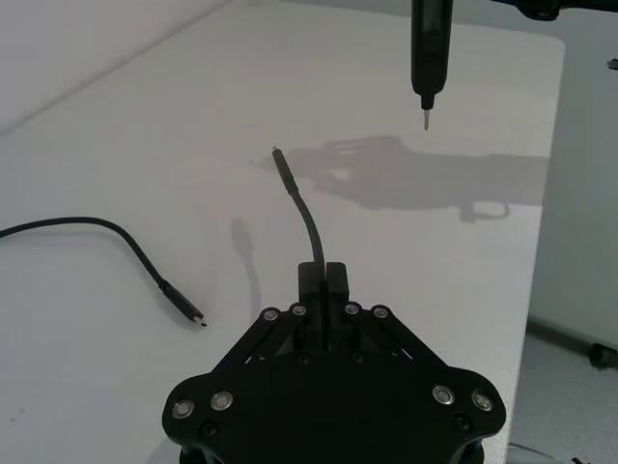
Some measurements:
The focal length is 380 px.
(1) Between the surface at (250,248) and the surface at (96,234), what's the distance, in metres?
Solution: about 0.130 m
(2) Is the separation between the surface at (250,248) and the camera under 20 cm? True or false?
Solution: false
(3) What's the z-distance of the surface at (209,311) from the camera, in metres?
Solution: about 0.253 m
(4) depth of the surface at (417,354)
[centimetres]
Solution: about 12.5 cm
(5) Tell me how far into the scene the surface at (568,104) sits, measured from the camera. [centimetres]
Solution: about 68.9 cm
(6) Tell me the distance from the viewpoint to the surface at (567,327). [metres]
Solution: about 1.060 m
